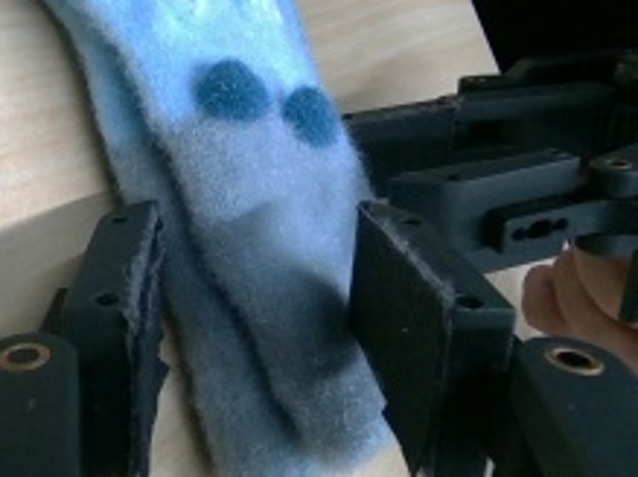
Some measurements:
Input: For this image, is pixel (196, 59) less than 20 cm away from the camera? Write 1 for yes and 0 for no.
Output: 1
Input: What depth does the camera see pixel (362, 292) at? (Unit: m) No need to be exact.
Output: 0.10 m.
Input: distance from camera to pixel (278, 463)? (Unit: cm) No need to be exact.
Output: 10 cm.
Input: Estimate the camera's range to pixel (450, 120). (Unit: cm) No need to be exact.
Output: 18 cm.
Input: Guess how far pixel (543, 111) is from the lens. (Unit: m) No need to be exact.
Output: 0.19 m.
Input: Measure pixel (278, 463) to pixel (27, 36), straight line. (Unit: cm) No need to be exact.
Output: 8 cm.
